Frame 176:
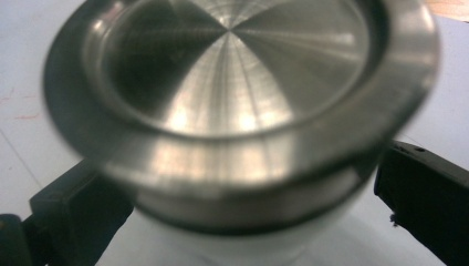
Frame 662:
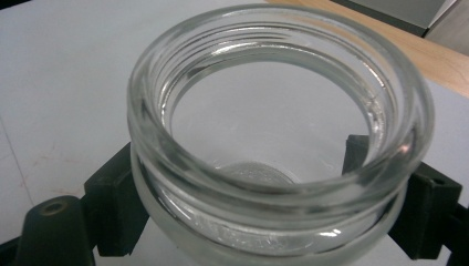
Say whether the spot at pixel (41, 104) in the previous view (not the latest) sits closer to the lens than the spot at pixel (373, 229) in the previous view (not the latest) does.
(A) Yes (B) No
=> (B) No
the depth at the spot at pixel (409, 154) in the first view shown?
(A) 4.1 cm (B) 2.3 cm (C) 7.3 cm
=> (C) 7.3 cm
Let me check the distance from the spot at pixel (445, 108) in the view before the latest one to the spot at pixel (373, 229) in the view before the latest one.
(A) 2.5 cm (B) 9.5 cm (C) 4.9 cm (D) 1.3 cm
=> (B) 9.5 cm
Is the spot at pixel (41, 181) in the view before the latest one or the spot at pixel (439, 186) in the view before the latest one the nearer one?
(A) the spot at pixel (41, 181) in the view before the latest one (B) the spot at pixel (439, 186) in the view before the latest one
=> (B) the spot at pixel (439, 186) in the view before the latest one
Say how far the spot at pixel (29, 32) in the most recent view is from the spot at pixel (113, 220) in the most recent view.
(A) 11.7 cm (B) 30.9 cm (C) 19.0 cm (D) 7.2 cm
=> (B) 30.9 cm
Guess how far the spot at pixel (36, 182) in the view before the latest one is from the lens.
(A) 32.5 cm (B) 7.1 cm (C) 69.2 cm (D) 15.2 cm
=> (D) 15.2 cm
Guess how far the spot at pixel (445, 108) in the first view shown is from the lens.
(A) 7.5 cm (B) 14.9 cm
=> (B) 14.9 cm
